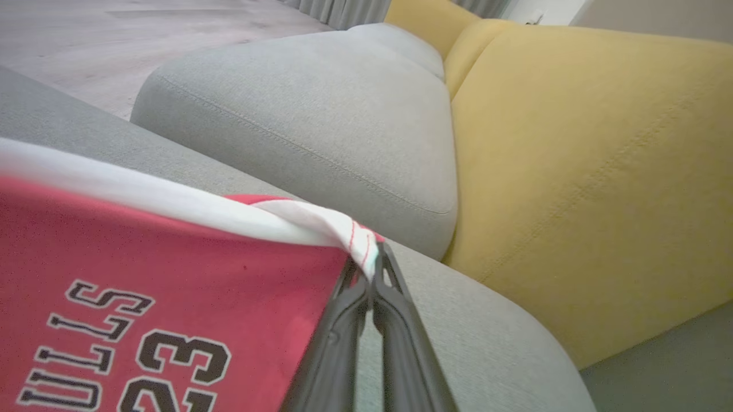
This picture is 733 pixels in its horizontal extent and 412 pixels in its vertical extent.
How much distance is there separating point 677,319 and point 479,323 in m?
0.34

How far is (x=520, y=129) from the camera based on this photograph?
489 millimetres

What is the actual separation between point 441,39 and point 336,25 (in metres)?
1.36

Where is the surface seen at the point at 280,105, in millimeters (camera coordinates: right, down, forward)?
(-139, -200, 454)

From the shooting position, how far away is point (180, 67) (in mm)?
434

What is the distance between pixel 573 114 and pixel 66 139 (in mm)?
541

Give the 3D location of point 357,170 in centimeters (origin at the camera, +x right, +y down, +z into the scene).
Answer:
(-1.5, -9.4, 45.5)

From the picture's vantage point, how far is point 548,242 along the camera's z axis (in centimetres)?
36.2

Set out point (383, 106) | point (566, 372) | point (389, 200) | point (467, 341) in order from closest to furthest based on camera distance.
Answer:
point (467, 341), point (566, 372), point (389, 200), point (383, 106)

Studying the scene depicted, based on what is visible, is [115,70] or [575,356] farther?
[115,70]

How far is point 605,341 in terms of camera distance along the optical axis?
0.42 m

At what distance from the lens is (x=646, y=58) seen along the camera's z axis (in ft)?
1.03

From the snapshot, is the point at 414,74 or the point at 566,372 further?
the point at 414,74

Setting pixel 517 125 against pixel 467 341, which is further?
pixel 517 125

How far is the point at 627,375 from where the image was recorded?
0.44m

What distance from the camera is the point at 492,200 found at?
18.20 inches

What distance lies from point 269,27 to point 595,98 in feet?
7.71

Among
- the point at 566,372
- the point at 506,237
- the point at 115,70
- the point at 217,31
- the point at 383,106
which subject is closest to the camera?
the point at 566,372

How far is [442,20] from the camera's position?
7.036 ft

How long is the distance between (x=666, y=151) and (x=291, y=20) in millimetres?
2944

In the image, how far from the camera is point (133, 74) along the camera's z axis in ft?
3.13

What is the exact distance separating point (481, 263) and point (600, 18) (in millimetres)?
1246

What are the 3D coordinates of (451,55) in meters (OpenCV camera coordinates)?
(0.545, -1.116, 1.801)
